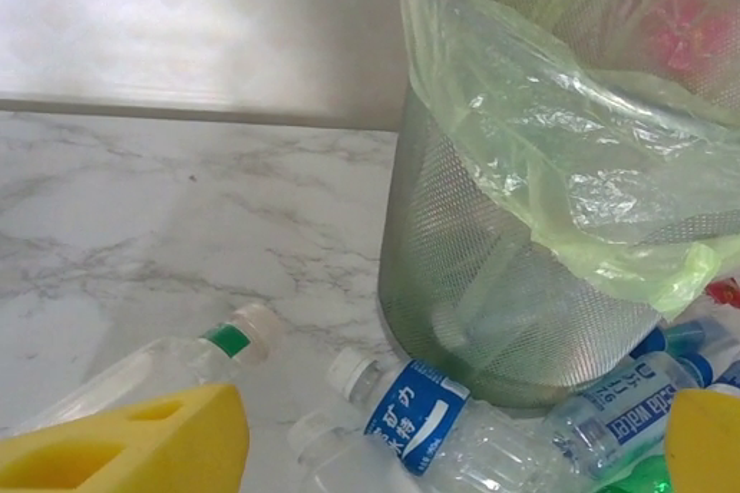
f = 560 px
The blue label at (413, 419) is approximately 4.4 centimeters in width.
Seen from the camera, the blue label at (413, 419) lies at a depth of 34.3 centimeters.
